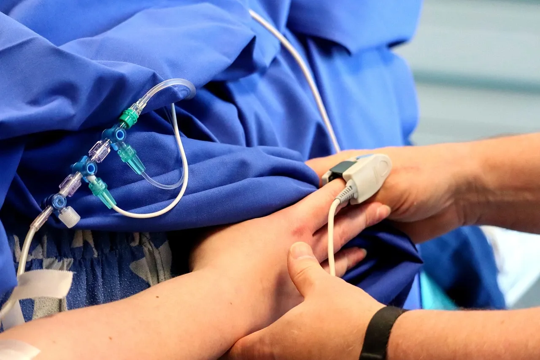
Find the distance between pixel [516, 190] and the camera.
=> 77.8 centimeters
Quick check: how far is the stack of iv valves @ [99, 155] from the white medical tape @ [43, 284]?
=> 10.9 centimeters
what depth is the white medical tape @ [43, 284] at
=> 56.3 centimeters
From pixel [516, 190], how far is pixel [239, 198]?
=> 32.2 centimeters
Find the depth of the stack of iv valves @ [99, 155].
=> 58.4 centimeters
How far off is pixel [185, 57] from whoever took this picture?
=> 63.9 centimeters
